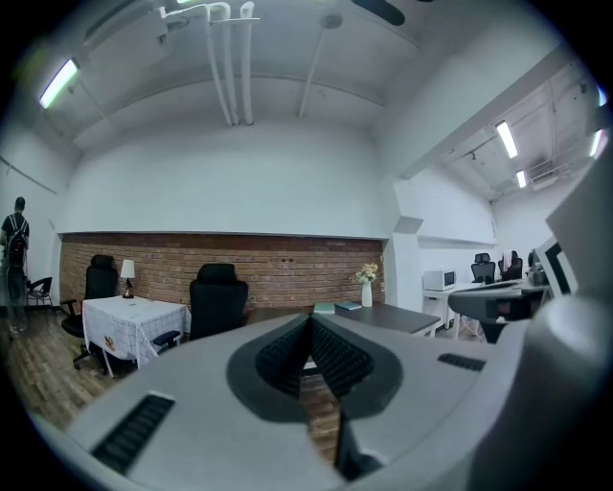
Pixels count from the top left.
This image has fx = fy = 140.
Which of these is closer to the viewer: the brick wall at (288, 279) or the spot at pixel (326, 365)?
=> That's the spot at pixel (326, 365).
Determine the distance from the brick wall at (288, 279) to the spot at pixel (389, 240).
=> Around 116.0cm, point to point.
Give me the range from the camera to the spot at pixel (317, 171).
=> Approximately 140.2cm.
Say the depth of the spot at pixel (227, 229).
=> Maybe 112.4cm.
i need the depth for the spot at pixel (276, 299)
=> Maybe 124.8cm.
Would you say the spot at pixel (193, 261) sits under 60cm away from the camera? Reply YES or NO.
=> NO.
